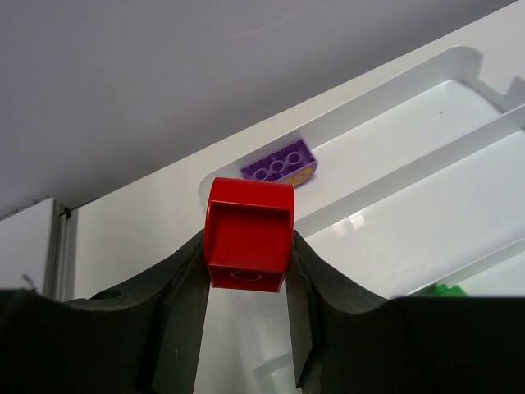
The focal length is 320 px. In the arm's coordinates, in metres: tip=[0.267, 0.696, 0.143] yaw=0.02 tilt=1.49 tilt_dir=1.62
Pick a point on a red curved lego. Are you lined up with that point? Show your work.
Red curved lego: at (248, 229)
Going straight down, the gripper lands at: (249, 237)
Gap right in the picture ≈ 0.009 m
Gap up in the picture ≈ -0.009 m, after correcting for the viewing angle (in raw pixels, the point is above the landing spot)
Picture right, in the arm's axes = (cos(yaw), sin(yaw)) = (cos(0.02), sin(0.02)) = (1.000, 0.020)
Picture up, in the arm's axes = (-sin(yaw), cos(yaw)) = (-0.020, 1.000)
Move = gap right · picture right + gap up · picture up = 0.009 · (1.000, 0.020) + (-0.009) · (-0.020, 1.000) = (0.009, -0.009) m
New position = tip + move = (0.267, 0.696) + (0.009, -0.009) = (0.276, 0.687) m
Distance to move = √(0.009² + (-0.009)²) = 0.013 m
Lined up (within 0.02 m)? 0.013 < 0.02, so yes
